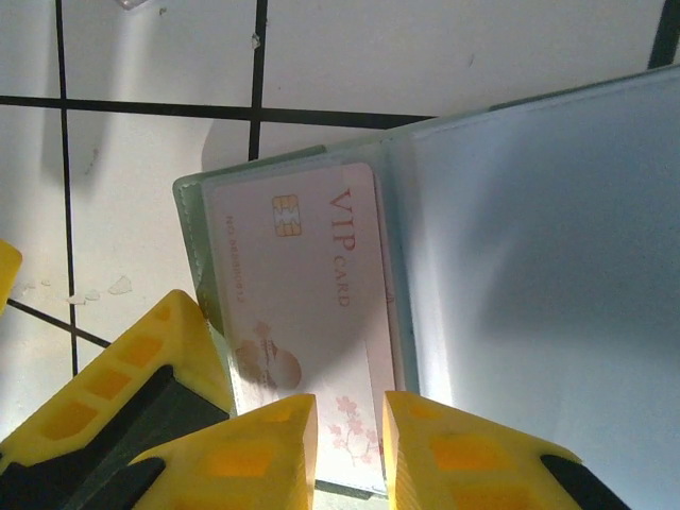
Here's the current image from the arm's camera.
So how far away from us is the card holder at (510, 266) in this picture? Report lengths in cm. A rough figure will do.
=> Approx. 10 centimeters.
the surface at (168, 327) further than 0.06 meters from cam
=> Yes.
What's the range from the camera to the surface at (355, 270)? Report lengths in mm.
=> Approx. 110 millimeters.
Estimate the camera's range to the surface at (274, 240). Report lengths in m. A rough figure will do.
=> Approx. 0.12 meters.
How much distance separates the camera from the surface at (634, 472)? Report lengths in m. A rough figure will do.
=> Approx. 0.09 meters.
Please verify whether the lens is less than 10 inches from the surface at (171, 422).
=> Yes.
